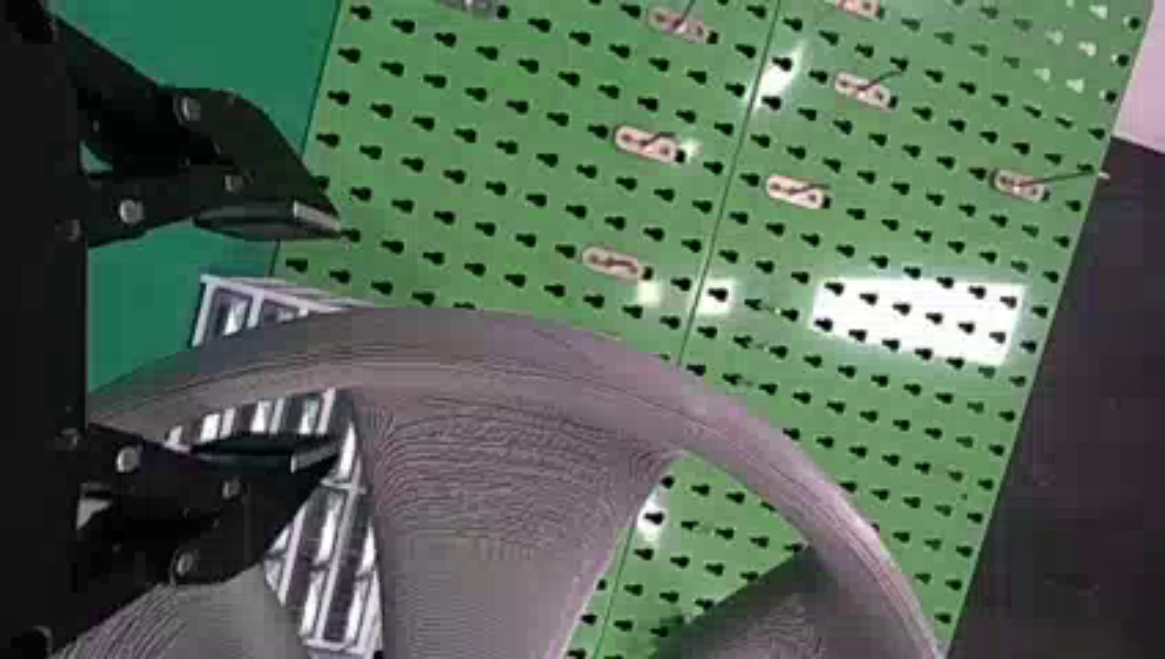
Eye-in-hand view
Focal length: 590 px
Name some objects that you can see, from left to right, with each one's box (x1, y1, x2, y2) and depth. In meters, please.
1. white metal rack: [168, 275, 379, 659], 0.558 m
2. green pegboard: [280, 0, 1149, 656], 0.743 m

